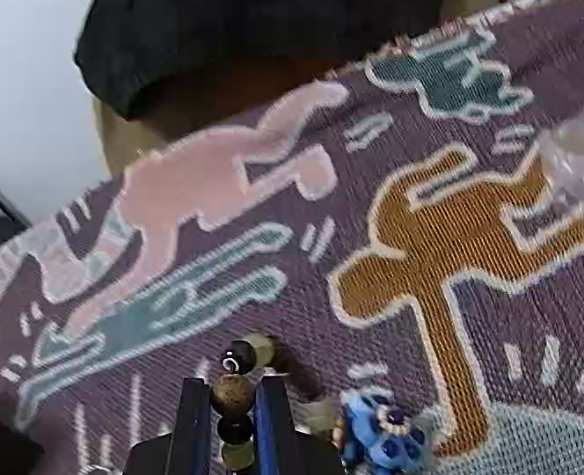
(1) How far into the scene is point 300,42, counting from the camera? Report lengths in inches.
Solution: The camera is 22.6 inches from point 300,42.
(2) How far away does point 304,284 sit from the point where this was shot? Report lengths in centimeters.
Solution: Close to 31.6 centimeters.
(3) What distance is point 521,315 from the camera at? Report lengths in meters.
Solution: Its depth is about 0.239 meters.
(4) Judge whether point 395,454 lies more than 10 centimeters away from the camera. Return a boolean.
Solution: True
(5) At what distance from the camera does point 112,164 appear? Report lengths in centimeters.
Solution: Approximately 64.9 centimeters.
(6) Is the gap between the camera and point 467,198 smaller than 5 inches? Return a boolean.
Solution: False
